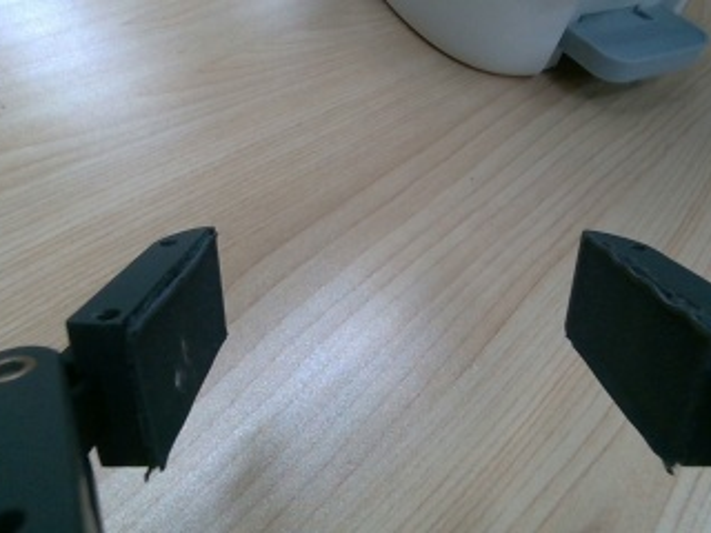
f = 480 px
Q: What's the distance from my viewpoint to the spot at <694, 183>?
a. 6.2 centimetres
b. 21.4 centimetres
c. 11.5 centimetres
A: b
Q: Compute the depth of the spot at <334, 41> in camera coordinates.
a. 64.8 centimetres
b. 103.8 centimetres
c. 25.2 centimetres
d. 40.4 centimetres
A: c
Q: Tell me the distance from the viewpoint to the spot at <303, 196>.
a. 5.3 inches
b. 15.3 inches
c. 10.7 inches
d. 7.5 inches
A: d
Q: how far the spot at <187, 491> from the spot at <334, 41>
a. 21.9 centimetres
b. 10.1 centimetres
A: a
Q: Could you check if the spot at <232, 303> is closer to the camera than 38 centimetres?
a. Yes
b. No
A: a
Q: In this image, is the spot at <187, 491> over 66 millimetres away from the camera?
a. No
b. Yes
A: b
